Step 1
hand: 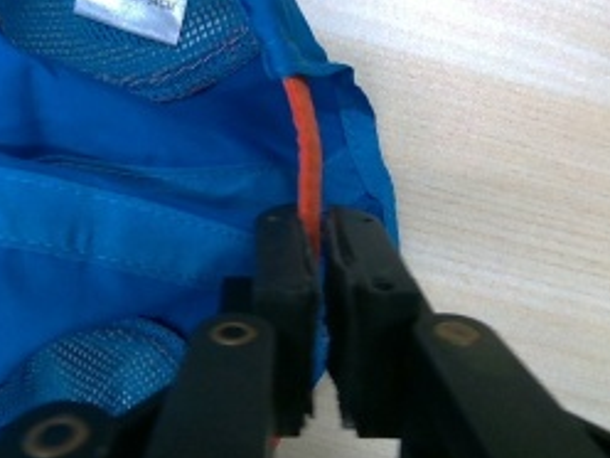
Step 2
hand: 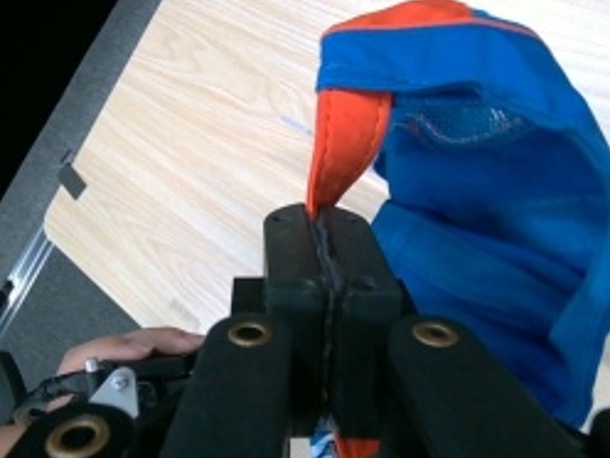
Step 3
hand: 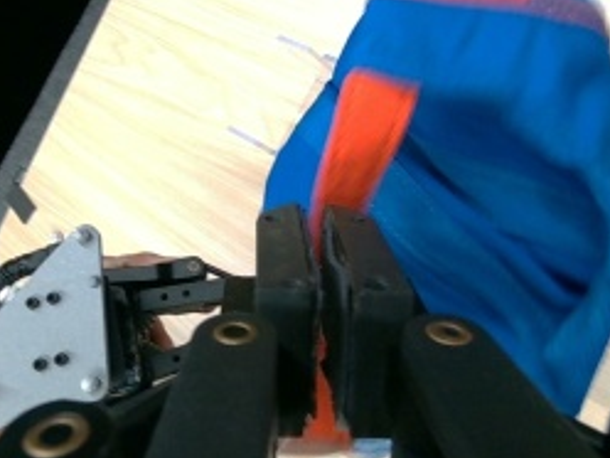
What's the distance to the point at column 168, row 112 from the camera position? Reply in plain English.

Its depth is about 44.4 cm.

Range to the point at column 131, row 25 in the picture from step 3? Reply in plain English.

Looks like 47.6 cm.

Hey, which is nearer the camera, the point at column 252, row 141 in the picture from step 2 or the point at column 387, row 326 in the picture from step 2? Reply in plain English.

The nearer one is the point at column 387, row 326 in the picture from step 2.

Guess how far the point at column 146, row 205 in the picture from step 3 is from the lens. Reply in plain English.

Close to 44.1 cm.

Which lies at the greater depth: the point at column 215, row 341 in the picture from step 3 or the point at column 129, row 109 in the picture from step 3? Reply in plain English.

The point at column 129, row 109 in the picture from step 3, it's more distant.

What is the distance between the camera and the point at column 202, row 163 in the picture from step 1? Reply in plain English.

Depth: 10.7 cm.

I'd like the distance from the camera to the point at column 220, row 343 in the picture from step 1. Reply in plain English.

I'd say 6.8 cm.

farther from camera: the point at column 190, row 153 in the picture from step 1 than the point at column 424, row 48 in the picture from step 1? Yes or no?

no

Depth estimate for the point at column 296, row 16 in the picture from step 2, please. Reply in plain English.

43.2 cm or so.

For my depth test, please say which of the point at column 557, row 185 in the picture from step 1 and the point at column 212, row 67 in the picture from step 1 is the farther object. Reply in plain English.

I'd go with the point at column 557, row 185 in the picture from step 1.

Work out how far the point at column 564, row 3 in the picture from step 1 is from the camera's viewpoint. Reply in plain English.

That's 13.8 cm.

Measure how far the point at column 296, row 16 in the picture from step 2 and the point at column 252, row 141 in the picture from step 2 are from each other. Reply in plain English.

roughly 10.8 cm

